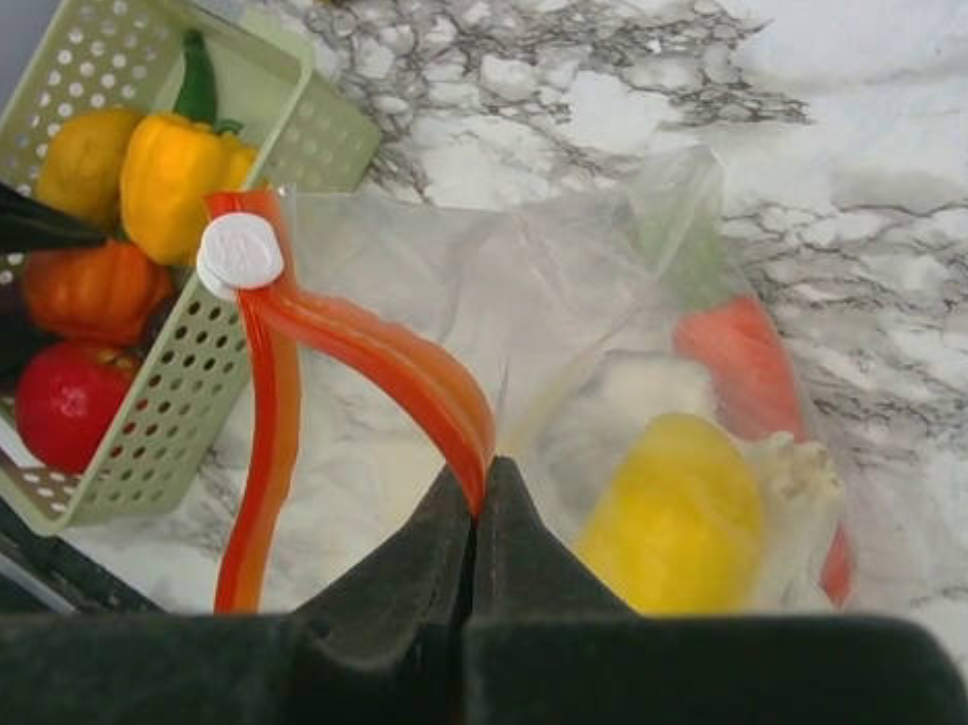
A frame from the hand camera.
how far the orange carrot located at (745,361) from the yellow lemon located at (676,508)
I get 10.6 centimeters.
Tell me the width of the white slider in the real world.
It's about 1.6 centimeters across.
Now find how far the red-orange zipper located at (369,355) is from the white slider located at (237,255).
Roughly 3.6 centimeters in a straight line.
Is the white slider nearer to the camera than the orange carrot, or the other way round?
That would be the white slider.
